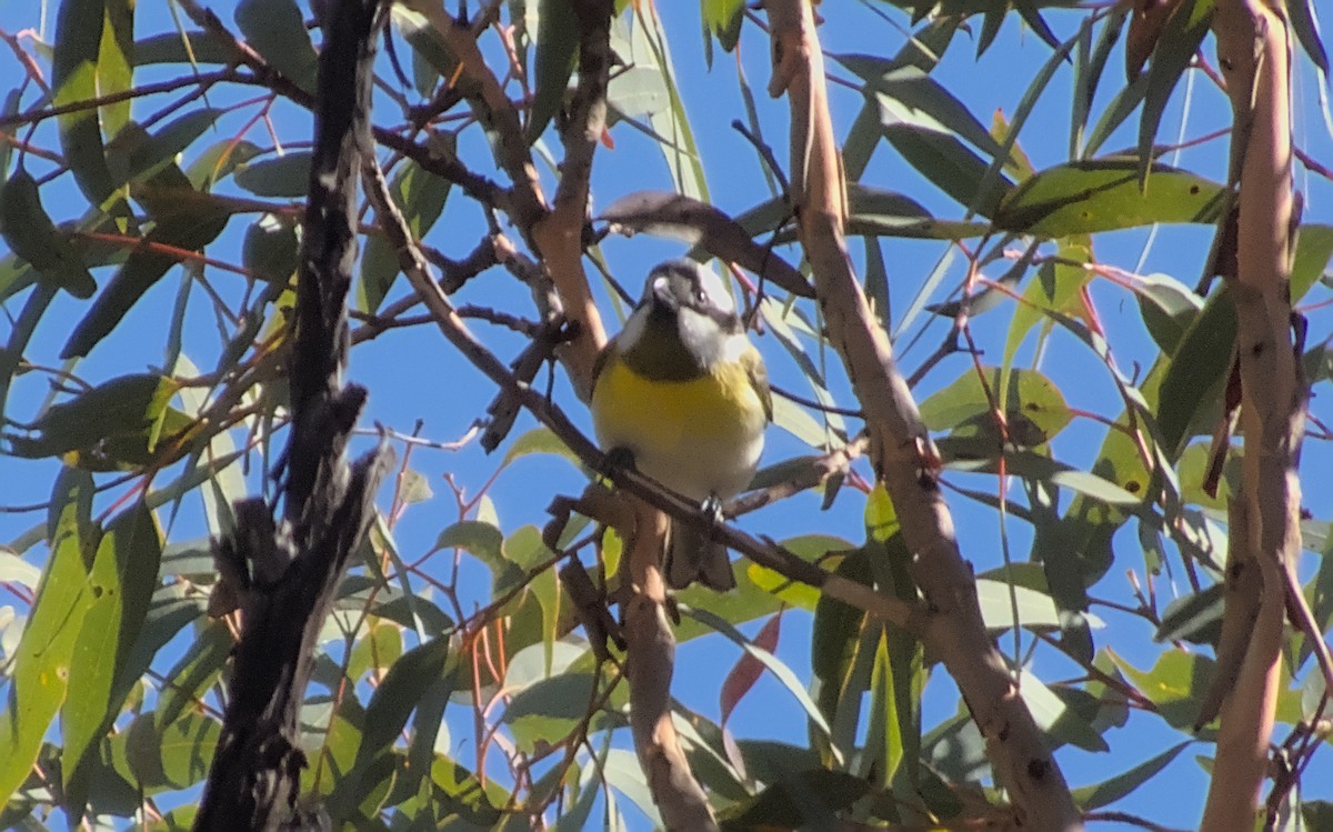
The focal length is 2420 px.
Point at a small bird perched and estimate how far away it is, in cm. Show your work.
Pixel: (685, 404)
Opposite edges: (672, 260), (704, 583)
Apparent size = √((704 − 672)² + (583 − 260)²) = 325 px
Physical size ≈ 10.6 cm
Depth = focal length × physical size ÷ apparent size = 2420 × 10.6 ÷ 325 = 78.9 cm
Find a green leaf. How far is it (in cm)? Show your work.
Pixel: (108, 640)
Opposite edges: (71, 808), (140, 501)
Apparent size = √((140 − 71)² + (808 − 501)²) = 315 px
Physical size ≈ 8.5 cm
Depth = focal length × physical size ÷ apparent size = 2420 × 8.5 ÷ 315 = 65.3 cm
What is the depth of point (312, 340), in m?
0.427
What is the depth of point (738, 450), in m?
0.783
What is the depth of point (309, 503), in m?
0.419
